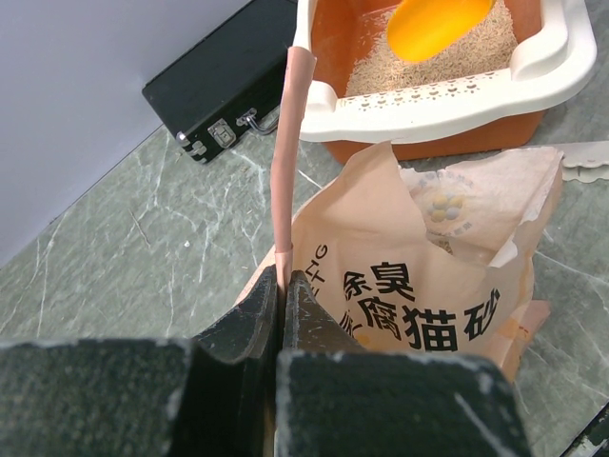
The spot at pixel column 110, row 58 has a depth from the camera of 23.5 in.
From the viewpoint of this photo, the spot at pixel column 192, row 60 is 24.8 in away.
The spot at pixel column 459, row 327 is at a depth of 7.0 in.
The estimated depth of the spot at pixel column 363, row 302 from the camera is 7.2 in.
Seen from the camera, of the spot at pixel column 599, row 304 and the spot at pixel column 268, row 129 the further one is the spot at pixel column 268, row 129.
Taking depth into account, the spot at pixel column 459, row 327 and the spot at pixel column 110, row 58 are 25.8 in apart.
